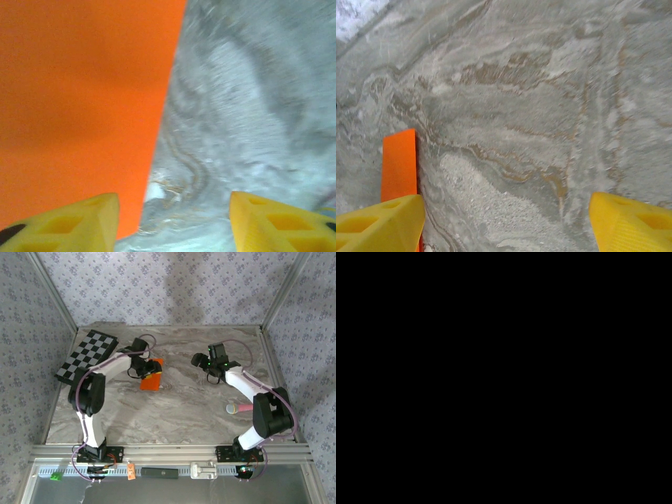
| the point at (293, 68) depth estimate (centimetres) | 21 |
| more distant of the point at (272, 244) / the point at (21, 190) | point at (21, 190) |
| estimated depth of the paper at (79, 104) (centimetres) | 12 |
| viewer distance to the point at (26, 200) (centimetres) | 12 |
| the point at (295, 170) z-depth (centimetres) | 28 |
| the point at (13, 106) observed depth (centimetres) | 10 |
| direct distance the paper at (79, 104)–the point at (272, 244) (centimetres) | 11 |
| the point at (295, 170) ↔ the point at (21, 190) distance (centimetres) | 31 |
